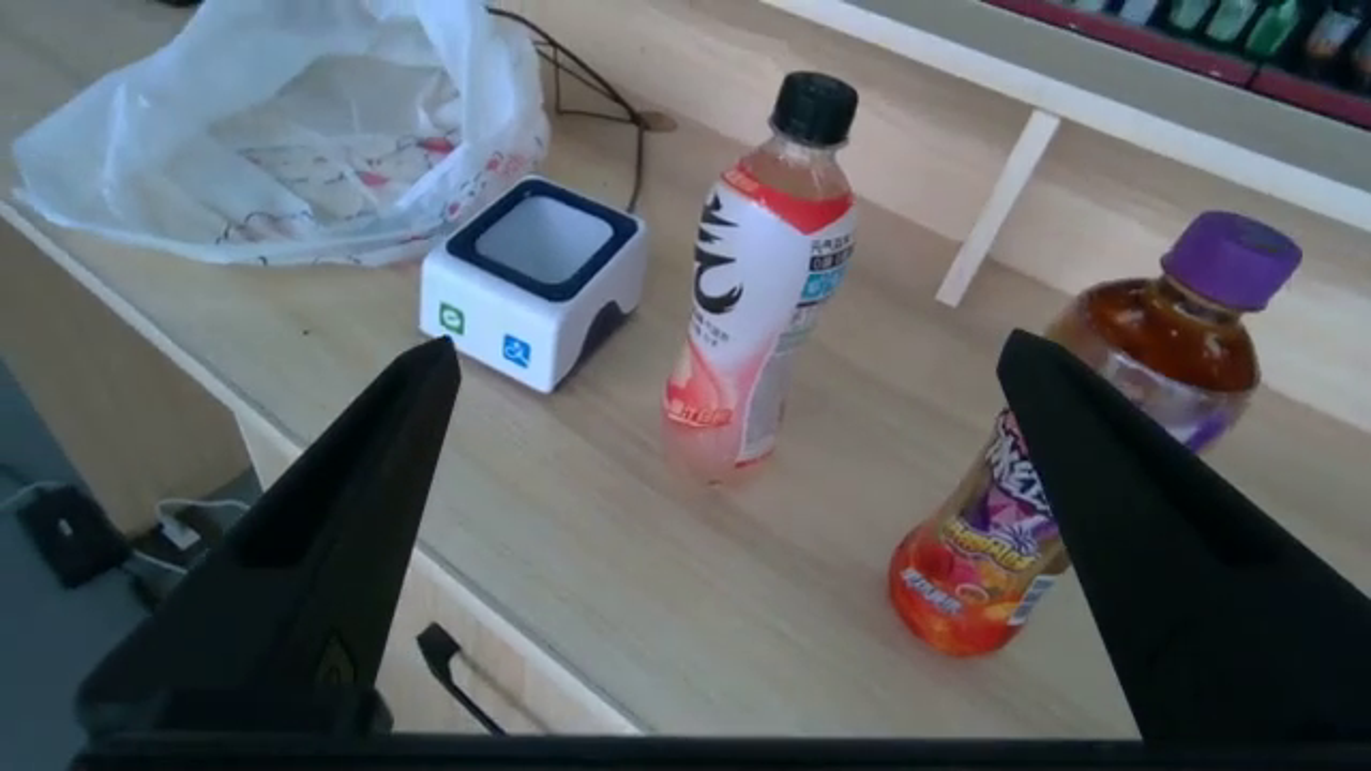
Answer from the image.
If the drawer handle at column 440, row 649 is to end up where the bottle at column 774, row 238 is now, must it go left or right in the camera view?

right

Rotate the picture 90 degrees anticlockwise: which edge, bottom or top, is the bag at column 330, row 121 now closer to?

bottom

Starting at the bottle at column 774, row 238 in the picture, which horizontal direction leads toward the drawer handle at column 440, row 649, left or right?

left

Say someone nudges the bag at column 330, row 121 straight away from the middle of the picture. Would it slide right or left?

left

